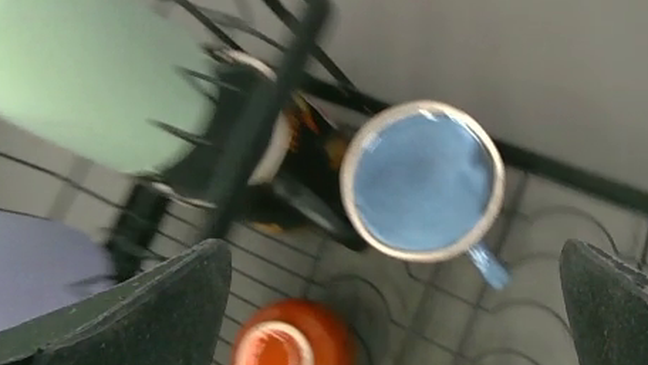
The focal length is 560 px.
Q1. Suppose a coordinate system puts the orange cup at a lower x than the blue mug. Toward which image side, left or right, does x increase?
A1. Right.

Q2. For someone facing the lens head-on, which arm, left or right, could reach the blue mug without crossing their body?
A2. Left.

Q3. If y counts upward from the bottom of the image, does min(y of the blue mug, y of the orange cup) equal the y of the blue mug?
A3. No.

